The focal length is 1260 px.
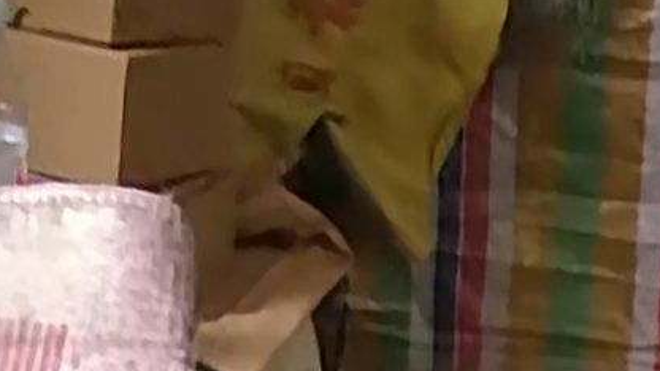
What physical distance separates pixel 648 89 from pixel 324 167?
37.0 cm

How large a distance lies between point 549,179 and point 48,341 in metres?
0.91

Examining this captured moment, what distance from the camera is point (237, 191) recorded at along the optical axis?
100.3cm

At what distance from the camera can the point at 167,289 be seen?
556 millimetres

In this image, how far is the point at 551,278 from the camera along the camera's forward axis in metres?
1.39

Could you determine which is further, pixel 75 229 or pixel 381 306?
pixel 381 306

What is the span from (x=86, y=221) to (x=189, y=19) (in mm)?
363

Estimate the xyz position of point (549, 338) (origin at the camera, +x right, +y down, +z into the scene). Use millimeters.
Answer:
(239, 167, 1382)

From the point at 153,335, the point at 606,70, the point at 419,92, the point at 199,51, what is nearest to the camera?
the point at 153,335

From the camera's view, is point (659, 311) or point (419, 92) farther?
point (659, 311)

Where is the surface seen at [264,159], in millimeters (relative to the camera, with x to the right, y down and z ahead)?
(-54, -21, 1036)

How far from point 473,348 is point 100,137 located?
668mm

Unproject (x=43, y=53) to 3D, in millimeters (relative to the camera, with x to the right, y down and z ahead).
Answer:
(-189, -88, 828)

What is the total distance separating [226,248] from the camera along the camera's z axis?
1023 millimetres

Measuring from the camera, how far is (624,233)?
4.468 ft

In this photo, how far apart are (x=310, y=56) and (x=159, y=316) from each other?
0.62 m

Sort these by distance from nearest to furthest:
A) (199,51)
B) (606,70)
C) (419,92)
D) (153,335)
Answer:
(153,335) < (199,51) < (419,92) < (606,70)

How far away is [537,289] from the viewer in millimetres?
1393

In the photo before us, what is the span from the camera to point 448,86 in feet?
3.95

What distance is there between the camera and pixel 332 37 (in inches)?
45.18

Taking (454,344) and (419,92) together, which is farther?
(454,344)

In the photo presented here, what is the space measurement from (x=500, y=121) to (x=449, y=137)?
0.282 feet

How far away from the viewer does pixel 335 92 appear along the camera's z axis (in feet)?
3.62
